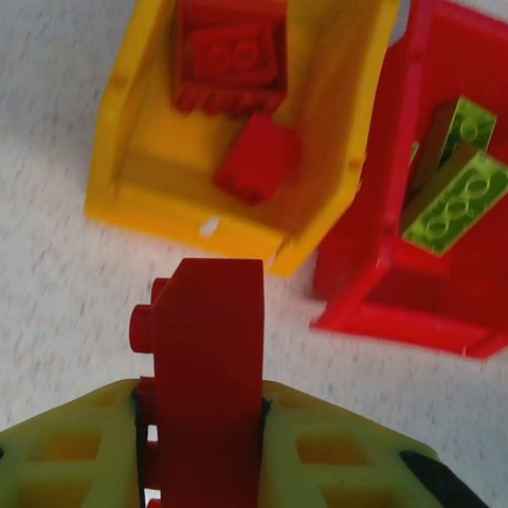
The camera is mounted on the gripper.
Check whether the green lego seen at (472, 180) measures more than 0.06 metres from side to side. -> nope
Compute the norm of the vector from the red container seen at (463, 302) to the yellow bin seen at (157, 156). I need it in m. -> 0.220
